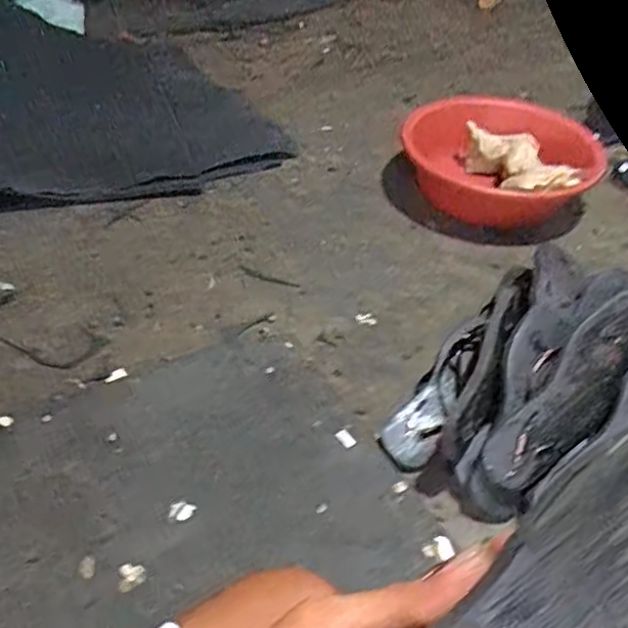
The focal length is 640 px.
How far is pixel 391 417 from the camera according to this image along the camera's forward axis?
0.785 m

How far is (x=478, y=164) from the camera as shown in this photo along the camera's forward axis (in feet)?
4.066

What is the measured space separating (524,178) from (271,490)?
66.5 centimetres

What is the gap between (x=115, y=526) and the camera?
665 mm

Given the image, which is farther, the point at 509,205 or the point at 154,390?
the point at 509,205

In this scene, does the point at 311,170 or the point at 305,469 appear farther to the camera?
the point at 311,170

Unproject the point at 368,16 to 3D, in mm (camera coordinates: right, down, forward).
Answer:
(168, -914, 1967)

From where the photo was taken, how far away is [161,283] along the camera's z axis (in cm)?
95.0

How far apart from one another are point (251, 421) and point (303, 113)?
1031 millimetres

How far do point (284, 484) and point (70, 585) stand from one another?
236 mm

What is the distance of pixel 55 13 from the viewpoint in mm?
1548

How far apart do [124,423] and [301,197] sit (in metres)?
0.576

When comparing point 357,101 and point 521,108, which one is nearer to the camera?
point 521,108

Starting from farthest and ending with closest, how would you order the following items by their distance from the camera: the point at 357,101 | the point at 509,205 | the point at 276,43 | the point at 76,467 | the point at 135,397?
the point at 276,43, the point at 357,101, the point at 509,205, the point at 135,397, the point at 76,467

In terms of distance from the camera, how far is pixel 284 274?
39.25 inches

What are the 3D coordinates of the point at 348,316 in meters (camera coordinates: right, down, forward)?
(0.051, 0.004, 0.944)

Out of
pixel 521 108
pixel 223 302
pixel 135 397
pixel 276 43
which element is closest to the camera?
pixel 135 397

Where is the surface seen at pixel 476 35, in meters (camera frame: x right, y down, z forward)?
(0.470, -0.808, 1.853)

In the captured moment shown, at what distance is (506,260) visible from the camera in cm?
104.2

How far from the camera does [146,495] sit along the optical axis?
0.695 metres

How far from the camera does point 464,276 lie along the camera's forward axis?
1.014 meters

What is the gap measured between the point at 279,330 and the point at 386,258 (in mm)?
243

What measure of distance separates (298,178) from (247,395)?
0.557 metres
